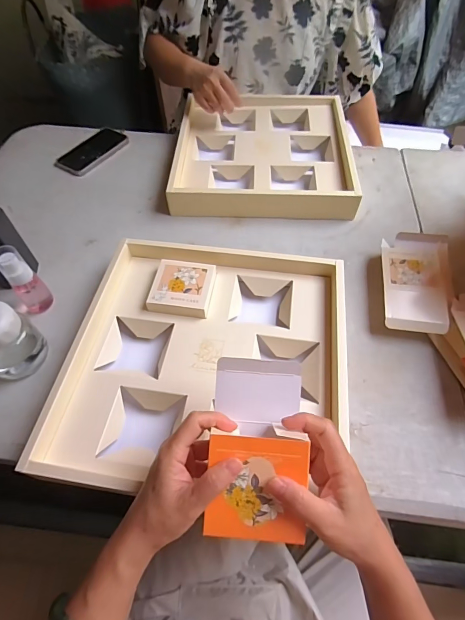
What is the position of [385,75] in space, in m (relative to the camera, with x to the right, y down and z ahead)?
(0.643, -0.987, 1.463)

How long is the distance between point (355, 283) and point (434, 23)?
1.55 m

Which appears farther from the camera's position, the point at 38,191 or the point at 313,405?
the point at 38,191

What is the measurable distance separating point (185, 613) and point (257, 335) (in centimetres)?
35.8

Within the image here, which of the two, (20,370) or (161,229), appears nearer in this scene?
(20,370)

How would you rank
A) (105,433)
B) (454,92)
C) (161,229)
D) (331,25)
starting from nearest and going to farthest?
1. (105,433)
2. (161,229)
3. (331,25)
4. (454,92)

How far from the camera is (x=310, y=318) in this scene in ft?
1.63

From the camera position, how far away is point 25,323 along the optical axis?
0.47 meters

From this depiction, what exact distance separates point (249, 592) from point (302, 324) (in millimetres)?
353

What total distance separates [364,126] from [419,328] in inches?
32.68

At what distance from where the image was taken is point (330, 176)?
0.69 meters

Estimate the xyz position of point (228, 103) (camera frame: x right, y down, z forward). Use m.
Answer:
(-0.008, -0.431, 0.725)

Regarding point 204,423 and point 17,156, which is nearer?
point 204,423

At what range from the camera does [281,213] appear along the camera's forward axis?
68.0 centimetres

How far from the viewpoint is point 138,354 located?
0.51 metres

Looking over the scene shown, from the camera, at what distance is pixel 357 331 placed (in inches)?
20.57

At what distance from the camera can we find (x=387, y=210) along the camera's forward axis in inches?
26.93

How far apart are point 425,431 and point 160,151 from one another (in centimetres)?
72.3

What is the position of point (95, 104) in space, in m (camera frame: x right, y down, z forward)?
(-0.726, -1.091, 1.851)

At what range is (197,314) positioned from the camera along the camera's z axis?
0.49 meters

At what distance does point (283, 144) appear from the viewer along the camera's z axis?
2.434 ft

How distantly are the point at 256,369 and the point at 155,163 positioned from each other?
22.82 inches

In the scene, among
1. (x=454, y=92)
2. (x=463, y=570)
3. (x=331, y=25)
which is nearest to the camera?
(x=331, y=25)
